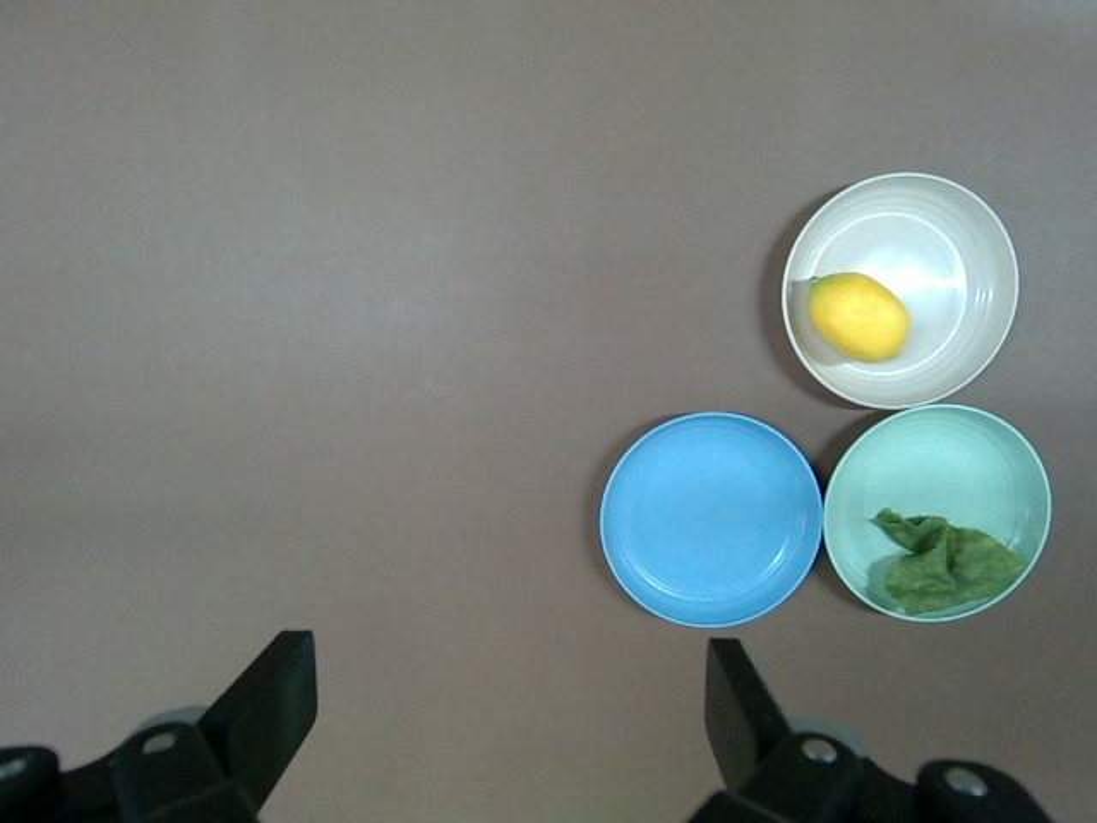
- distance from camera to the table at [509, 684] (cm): 64.7
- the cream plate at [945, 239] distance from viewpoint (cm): 56.9
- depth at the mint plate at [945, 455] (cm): 59.5
